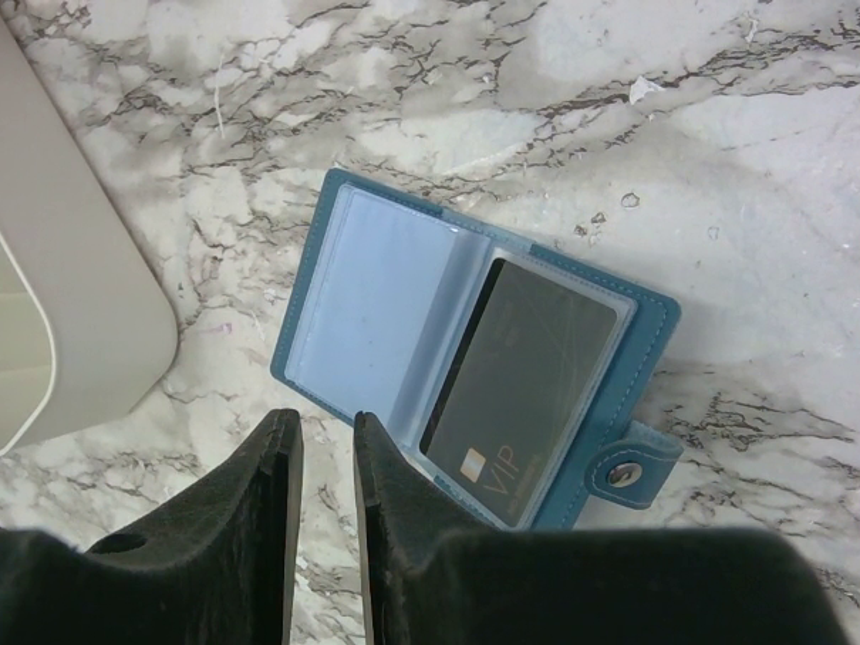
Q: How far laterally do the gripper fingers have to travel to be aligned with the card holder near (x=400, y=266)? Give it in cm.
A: Right: 2.7 centimetres.
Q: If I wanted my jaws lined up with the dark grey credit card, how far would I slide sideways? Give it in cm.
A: Right: 6.9 centimetres.
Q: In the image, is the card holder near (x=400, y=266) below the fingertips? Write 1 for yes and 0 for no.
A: 0.
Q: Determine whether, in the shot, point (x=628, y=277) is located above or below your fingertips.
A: Above.
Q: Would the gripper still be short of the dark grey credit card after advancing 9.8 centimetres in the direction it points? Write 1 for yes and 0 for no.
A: 0
